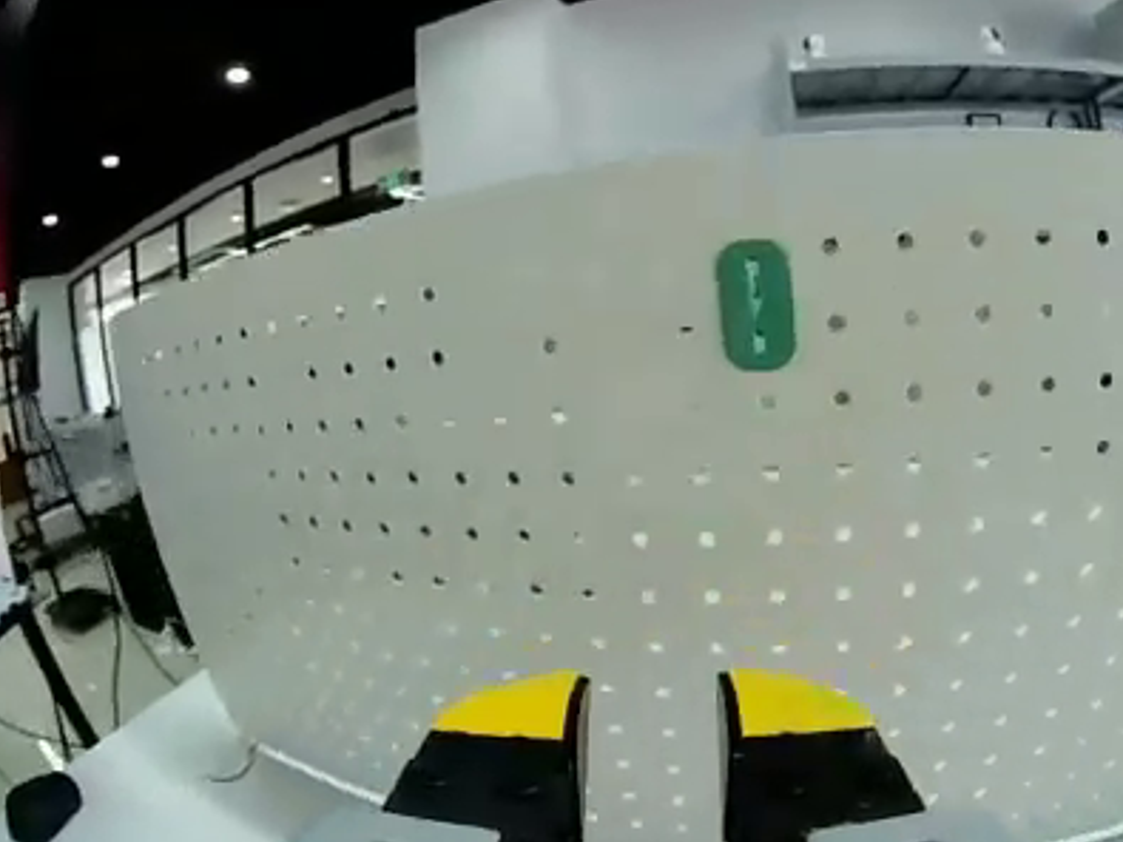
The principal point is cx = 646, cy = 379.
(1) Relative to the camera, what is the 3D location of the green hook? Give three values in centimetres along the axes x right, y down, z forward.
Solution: (3.5, -3.1, 20.0)
